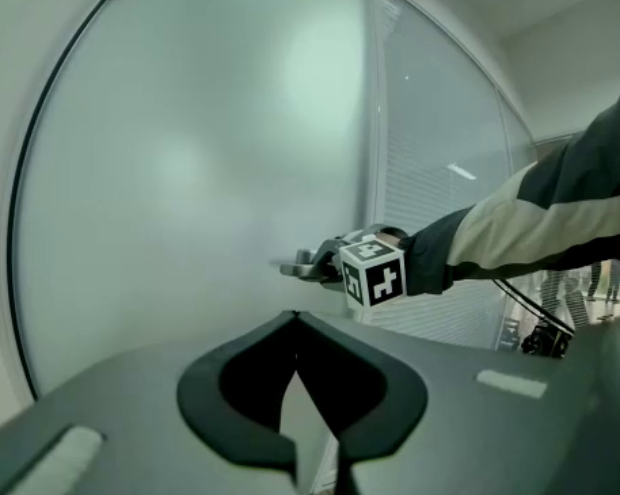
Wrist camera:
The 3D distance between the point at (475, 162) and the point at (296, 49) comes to 90.6 cm.
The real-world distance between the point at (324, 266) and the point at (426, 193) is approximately 48.4 cm.
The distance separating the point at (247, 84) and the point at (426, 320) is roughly 91.4 cm.
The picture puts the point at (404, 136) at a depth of 56.7 cm.
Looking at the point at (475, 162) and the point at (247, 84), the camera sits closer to the point at (247, 84).
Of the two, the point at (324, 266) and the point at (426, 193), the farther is the point at (426, 193).
